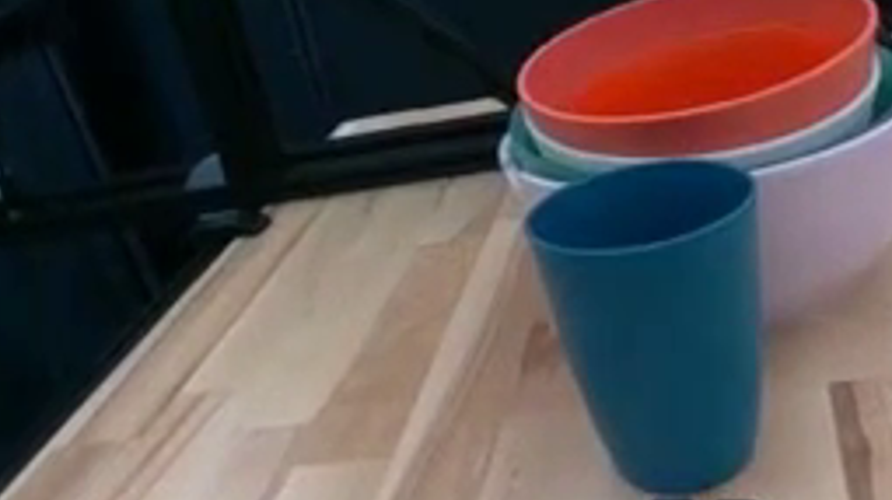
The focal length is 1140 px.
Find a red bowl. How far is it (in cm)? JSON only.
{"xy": [722, 61], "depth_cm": 52.9}
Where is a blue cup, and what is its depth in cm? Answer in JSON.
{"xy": [652, 201], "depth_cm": 40.5}
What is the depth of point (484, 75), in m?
0.74
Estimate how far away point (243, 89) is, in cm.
76.1
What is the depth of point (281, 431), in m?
0.50
